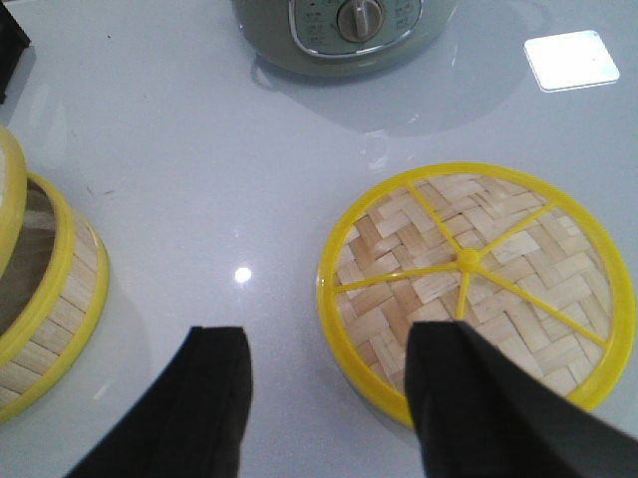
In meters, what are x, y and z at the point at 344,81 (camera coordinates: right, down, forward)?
(0.031, -0.157, 0.528)

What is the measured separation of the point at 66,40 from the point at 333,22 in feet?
1.328

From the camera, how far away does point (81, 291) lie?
389 millimetres

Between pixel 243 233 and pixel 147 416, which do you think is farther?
pixel 243 233

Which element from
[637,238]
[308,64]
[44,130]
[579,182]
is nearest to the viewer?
[637,238]

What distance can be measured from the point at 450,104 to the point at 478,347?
1.418ft

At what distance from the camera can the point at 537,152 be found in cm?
43.9

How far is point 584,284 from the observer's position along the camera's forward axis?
1.112ft

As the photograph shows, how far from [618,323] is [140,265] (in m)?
0.372

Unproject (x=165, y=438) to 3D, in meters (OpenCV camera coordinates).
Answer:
(-0.022, 0.031, 0.072)

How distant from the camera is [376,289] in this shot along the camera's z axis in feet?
1.166

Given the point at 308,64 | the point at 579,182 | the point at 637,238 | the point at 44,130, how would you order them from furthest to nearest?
the point at 44,130 → the point at 308,64 → the point at 579,182 → the point at 637,238

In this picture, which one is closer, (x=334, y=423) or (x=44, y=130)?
(x=334, y=423)

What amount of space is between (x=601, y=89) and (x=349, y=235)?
0.289m

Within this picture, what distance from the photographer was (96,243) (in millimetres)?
433

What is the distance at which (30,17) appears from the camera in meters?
0.694

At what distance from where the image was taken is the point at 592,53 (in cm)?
49.5

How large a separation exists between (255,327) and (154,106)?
302 mm

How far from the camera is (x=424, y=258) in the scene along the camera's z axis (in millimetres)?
355

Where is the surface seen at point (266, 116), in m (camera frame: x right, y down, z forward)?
(-0.052, -0.117, 0.516)

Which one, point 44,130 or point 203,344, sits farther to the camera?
point 44,130

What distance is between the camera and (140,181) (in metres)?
0.491

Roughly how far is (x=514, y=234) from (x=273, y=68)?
33.3cm
